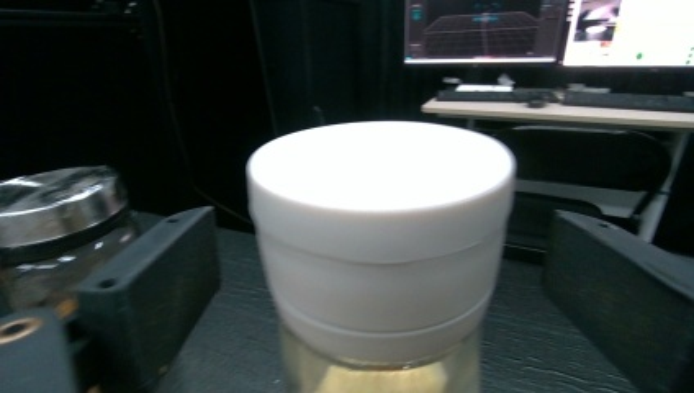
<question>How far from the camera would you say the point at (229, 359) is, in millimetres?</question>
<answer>416 millimetres</answer>
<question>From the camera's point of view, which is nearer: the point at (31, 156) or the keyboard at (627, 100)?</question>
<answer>the point at (31, 156)</answer>
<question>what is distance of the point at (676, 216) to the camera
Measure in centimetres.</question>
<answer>146.7 centimetres</answer>
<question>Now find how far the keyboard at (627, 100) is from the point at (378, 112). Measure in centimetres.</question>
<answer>123.7 centimetres</answer>
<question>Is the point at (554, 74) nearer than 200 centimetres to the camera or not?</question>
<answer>yep</answer>
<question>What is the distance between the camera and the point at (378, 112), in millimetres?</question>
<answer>2211 millimetres</answer>
